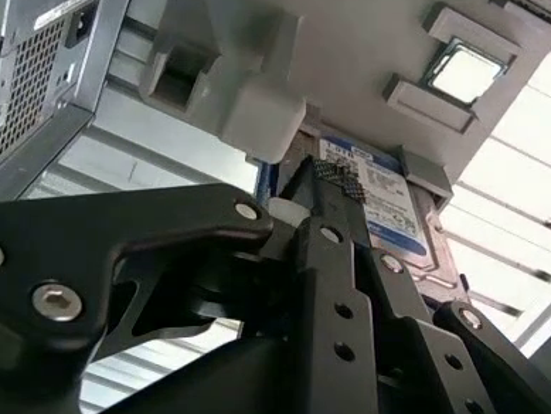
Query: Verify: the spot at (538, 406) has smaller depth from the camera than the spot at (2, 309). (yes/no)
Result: No
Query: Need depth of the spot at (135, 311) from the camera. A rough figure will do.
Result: About 10 centimeters.
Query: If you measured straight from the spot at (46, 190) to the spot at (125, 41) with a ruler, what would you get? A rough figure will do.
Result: Estimated: 13 centimeters.
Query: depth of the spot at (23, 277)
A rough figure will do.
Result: 7 centimeters from the camera.
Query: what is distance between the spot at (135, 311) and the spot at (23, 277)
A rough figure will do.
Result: My estimate is 3 centimeters.
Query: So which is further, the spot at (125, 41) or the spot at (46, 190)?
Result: the spot at (46, 190)
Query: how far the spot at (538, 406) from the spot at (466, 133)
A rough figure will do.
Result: roughly 28 centimeters
